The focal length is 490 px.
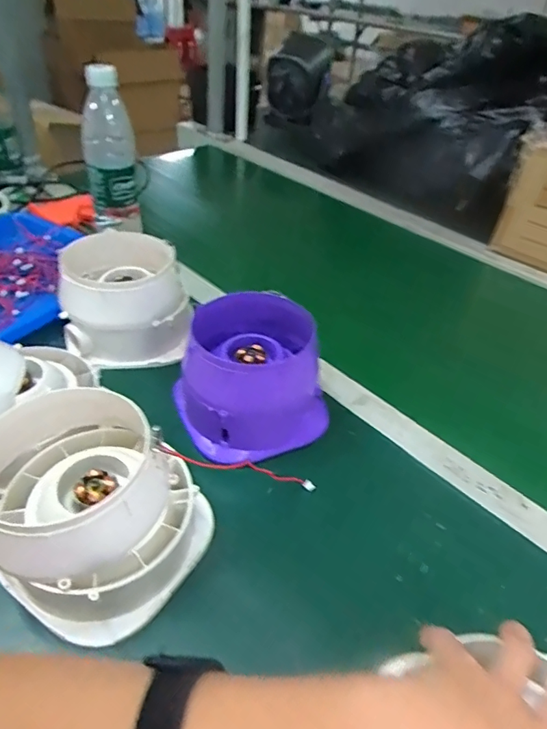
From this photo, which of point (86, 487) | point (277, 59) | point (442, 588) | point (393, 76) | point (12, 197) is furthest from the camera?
point (277, 59)

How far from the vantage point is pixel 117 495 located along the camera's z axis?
29.2 cm

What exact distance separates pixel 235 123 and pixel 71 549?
107.1 cm

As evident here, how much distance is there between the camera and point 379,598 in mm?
358

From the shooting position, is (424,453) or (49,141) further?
(49,141)

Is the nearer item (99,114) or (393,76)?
(99,114)

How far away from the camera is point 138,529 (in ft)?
1.031

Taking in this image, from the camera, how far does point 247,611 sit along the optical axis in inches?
13.70

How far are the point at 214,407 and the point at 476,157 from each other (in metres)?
0.594

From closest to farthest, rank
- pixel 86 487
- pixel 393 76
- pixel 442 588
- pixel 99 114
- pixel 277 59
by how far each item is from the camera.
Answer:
pixel 86 487 < pixel 442 588 < pixel 99 114 < pixel 393 76 < pixel 277 59

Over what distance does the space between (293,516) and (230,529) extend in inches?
2.12

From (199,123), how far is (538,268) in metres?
0.846

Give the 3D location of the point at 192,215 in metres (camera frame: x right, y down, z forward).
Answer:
(-0.199, -0.366, 1.196)

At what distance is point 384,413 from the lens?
0.504 metres

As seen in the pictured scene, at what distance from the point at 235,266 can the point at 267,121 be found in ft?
1.332

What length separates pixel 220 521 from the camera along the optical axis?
39.2 centimetres

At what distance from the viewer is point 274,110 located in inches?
49.66

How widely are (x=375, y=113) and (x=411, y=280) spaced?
35.8cm

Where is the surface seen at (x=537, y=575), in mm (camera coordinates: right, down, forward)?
(206, 164, 379)

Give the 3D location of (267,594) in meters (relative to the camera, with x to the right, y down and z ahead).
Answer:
(-0.004, 0.169, 0.359)

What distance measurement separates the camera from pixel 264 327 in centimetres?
47.6

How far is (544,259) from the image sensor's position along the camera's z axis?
74.4 centimetres

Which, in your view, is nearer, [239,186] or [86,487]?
[86,487]
